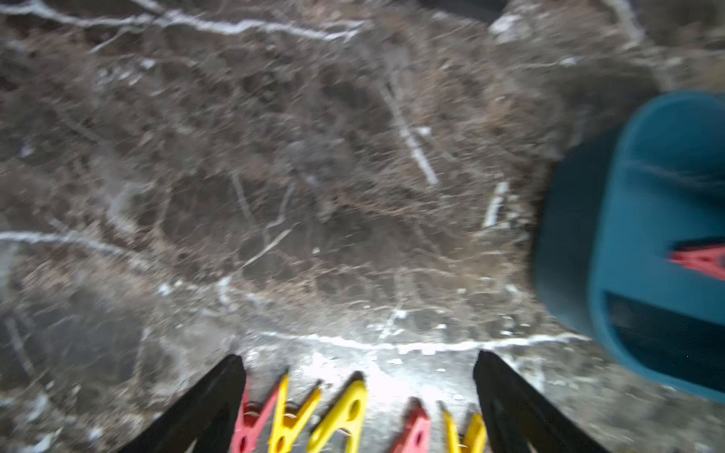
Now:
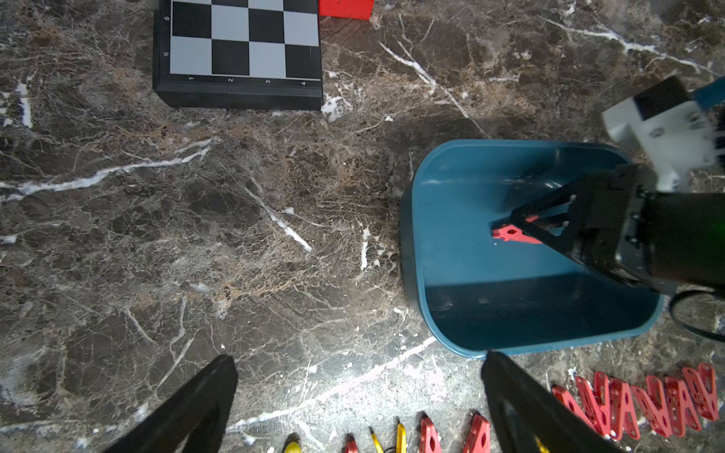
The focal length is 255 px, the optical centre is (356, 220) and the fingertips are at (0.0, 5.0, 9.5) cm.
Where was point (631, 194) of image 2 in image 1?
out of view
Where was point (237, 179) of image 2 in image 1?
[378, 75]
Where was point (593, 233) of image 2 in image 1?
out of view
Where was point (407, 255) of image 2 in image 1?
[556, 231]
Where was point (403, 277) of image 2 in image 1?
[535, 254]
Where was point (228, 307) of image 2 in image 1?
[332, 212]
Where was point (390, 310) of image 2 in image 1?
[503, 284]
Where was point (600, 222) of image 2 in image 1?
out of view
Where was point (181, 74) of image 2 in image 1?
out of view
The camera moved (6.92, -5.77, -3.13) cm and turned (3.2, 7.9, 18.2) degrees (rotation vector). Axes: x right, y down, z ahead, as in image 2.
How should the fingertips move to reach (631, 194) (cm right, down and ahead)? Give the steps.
Same point in image 1: out of view, so can't triangulate
Depth ≈ 16.8 cm
Right of the camera ≈ 18.3 cm
Down from the camera ≈ -1.5 cm
Offset = (right, down, depth) - fingertips = (18.3, -1.5, 16.8) - (0.0, 5.0, 9.5) = (18.3, -6.5, 7.3) cm
Between the fingers? no
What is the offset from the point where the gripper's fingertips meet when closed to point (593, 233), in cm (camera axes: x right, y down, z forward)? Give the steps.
Same point in image 1: out of view, so can't triangulate
Depth ≈ 18.8 cm
Right of the camera = (x - centre x) × depth / focal length = (593 - 356) × 18.8 / 255 = 17.5 cm
Down from the camera = (y - centre y) × depth / focal length = (233 - 220) × 18.8 / 255 = 1.0 cm
Offset = (right, down, depth) - fingertips = (17.5, 1.0, 18.8) - (0.0, 5.0, 9.5) = (17.5, -4.0, 9.3) cm
Between the fingers? no
